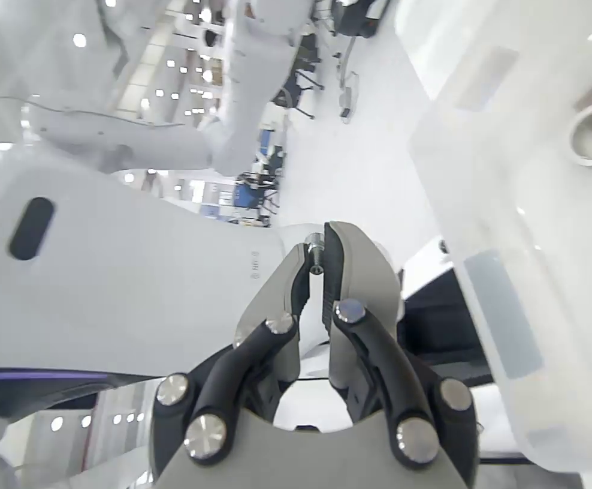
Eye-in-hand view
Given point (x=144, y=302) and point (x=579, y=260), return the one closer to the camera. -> point (x=579, y=260)
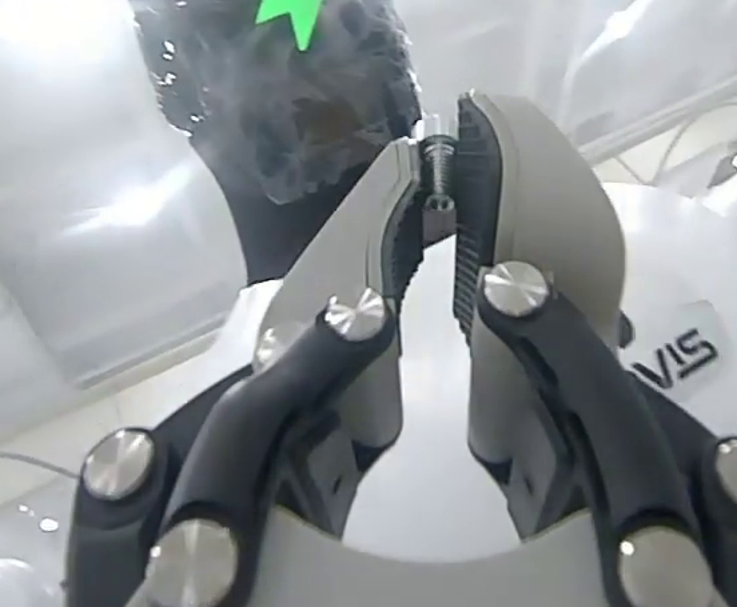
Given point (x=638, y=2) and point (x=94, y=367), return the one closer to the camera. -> point (x=638, y=2)
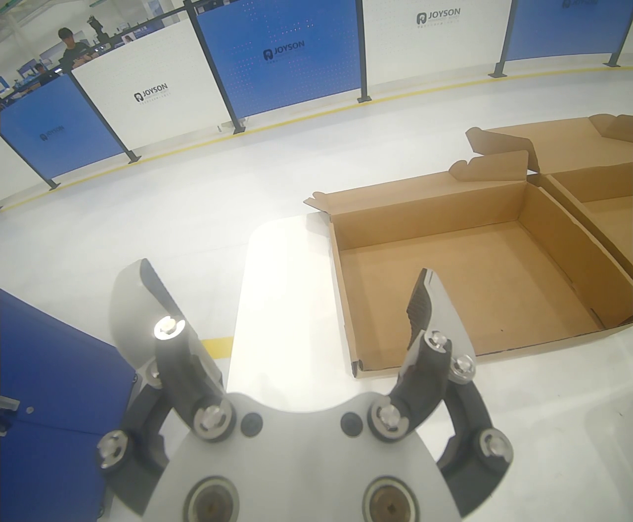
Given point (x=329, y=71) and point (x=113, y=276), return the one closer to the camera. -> point (x=113, y=276)
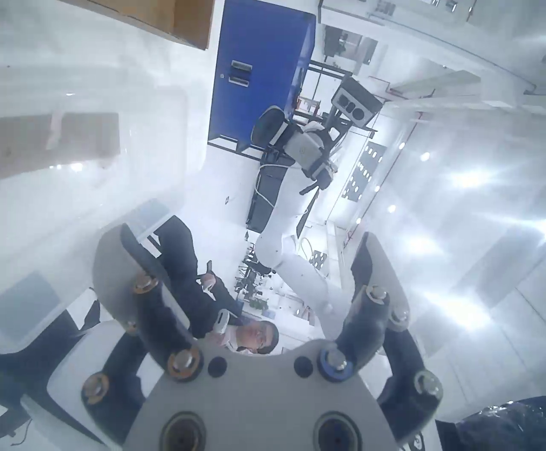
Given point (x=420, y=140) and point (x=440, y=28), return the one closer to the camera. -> point (x=440, y=28)
